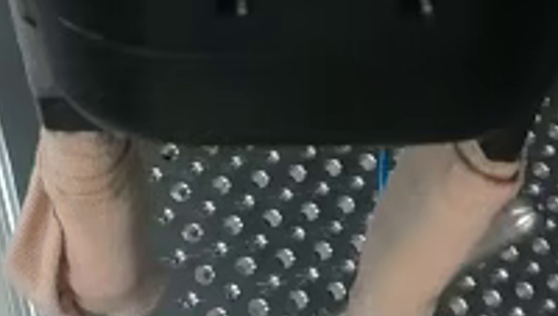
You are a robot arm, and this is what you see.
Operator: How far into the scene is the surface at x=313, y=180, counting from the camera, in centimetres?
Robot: Roughly 41.2cm
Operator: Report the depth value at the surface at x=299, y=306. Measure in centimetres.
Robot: Roughly 38.5cm
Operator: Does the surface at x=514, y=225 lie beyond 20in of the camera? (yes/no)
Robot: No
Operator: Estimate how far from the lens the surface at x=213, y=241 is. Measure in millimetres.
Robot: Roughly 378mm
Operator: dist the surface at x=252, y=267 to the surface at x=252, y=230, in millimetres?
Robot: Roughly 17mm
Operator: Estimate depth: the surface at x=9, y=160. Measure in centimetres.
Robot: Roughly 36.1cm
